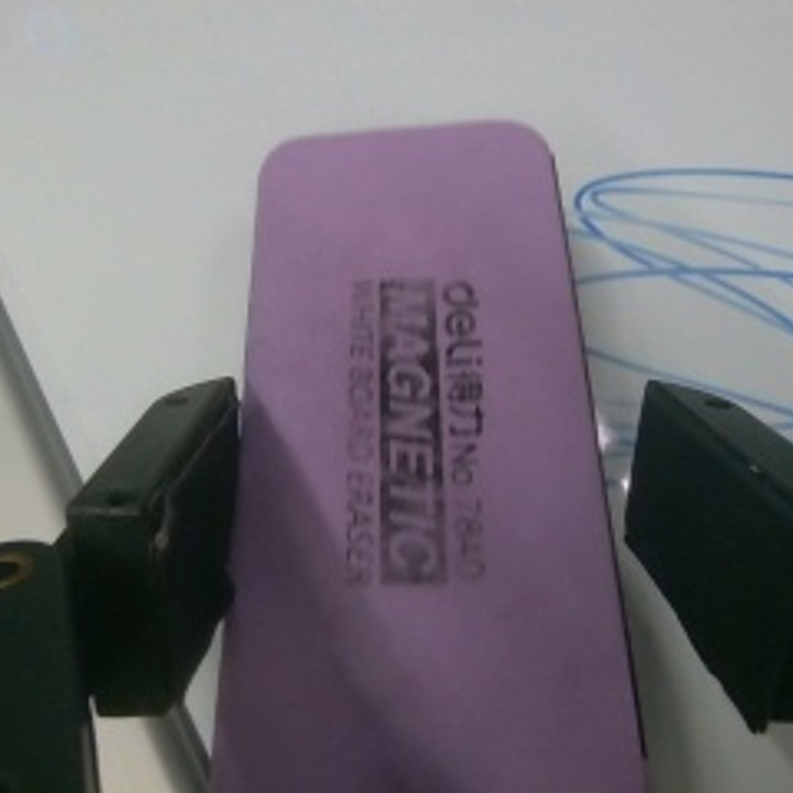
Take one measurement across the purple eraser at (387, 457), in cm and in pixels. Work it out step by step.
True size: about 4.2 cm
Edge pixels: (242, 457), (596, 457)
Size in the image = 596 - 242 = 354 px
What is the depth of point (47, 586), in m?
0.061
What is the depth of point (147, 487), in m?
0.069
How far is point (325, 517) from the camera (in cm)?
8.3
